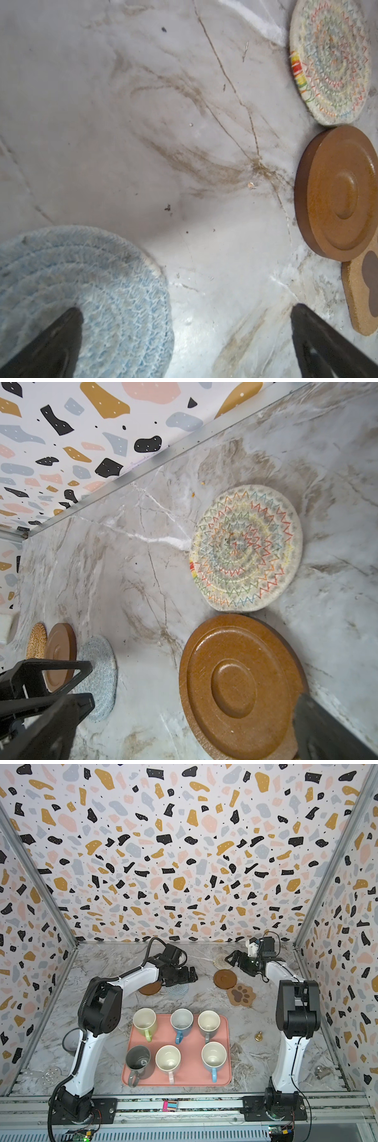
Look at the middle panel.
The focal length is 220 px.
**Question:** What distance lies between the brown disc at (240, 692) and the tips of the gripper?
**Answer:** 0.102 meters

